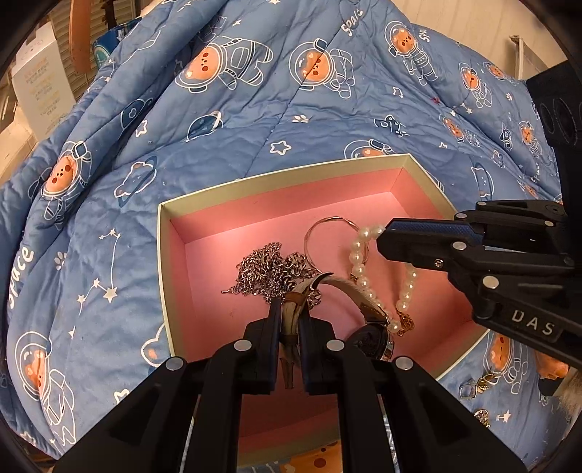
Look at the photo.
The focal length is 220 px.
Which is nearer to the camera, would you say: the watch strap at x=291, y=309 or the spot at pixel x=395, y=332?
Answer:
the watch strap at x=291, y=309
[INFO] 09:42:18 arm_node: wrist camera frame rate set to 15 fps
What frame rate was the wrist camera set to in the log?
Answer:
The wrist camera was set to 15 fps.
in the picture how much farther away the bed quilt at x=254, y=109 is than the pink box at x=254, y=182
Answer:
about 10.4 cm
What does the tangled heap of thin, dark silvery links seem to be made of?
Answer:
Metal
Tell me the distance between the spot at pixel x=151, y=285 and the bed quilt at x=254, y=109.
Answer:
about 23.2 cm
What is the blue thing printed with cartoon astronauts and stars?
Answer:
It looks like a quilt or bedspread.
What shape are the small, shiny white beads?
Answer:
The beads are round.
